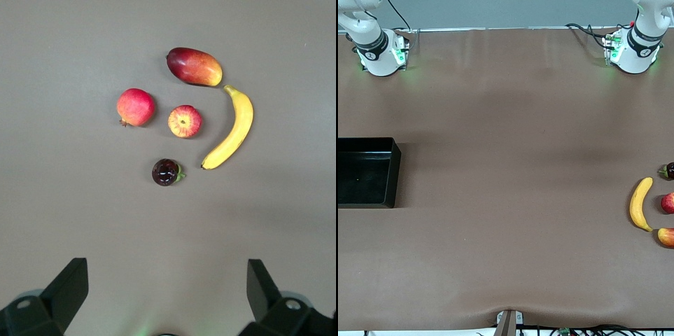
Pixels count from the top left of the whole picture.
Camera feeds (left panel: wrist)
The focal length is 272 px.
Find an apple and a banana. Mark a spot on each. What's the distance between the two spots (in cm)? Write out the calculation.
Apple: at (185, 121), depth ~ 56.1 cm
Banana: at (233, 129), depth ~ 58.6 cm
Offset across the image ~ 10.5 cm
Depth offset = 58.6 - 56.1 = 2.5 cm
Total distance = sqrt(offset across the image**2 + depth offset**2) = sqrt(10.5**2 + 2.5**2) = 10.8 cm
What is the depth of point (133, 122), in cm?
57.8
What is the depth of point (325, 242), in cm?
64.5
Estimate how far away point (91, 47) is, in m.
0.611
